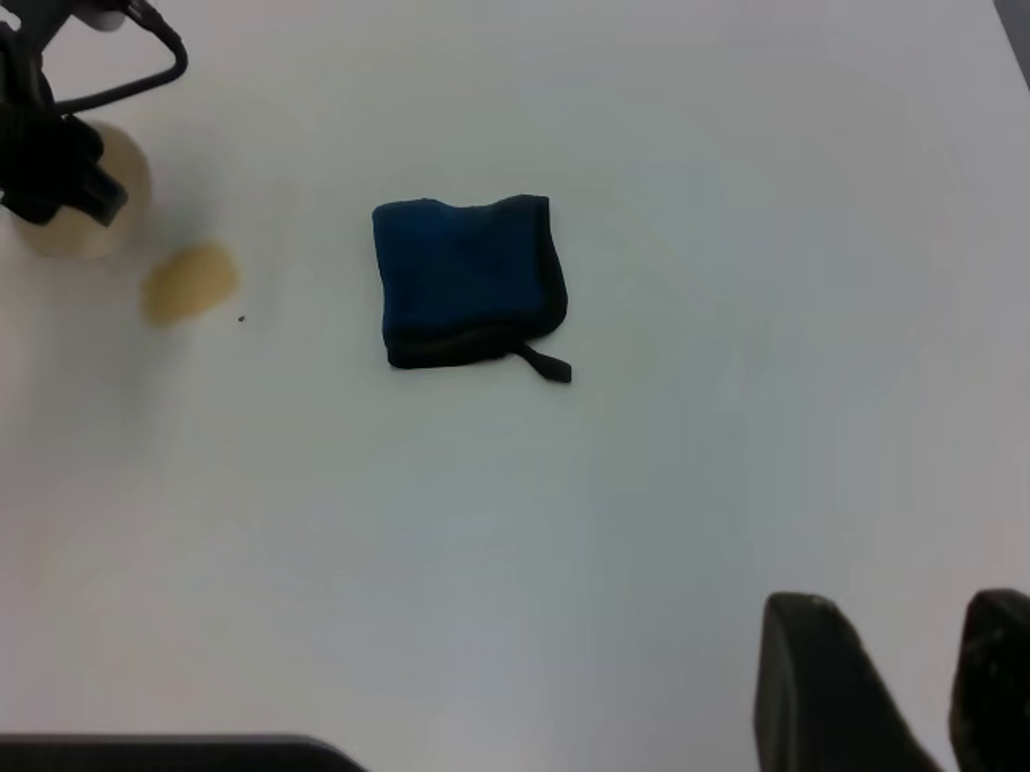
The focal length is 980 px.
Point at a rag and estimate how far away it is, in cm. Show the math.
Pixel: (467, 277)
Edges: (383, 297), (565, 287)
Apparent span = sqrt((565 - 383)^2 + (297 - 287)^2) = 182 px
True span: about 10.6 cm
Depth = focal length * true span / apparent span = 980 * 10.6 / 182 = 57.1 cm
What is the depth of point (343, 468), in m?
0.526
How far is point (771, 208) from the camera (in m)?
0.612
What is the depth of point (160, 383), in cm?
56.4
